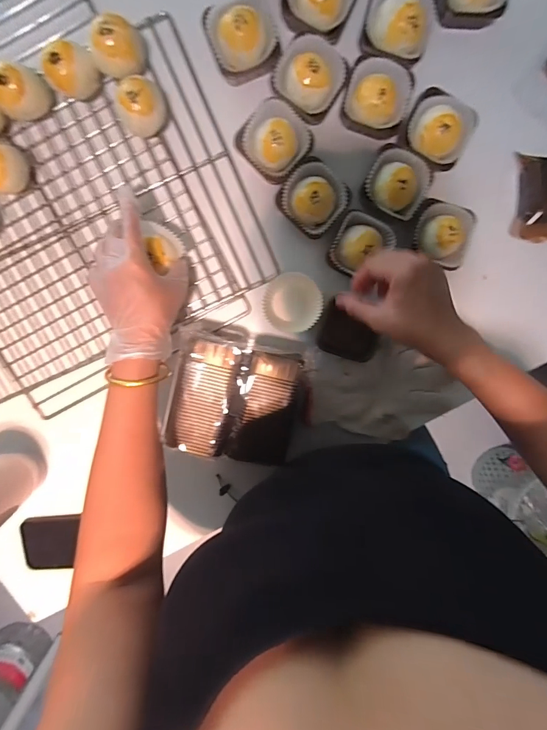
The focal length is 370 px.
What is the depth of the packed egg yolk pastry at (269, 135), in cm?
43.0
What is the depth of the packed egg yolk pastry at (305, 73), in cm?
41.1
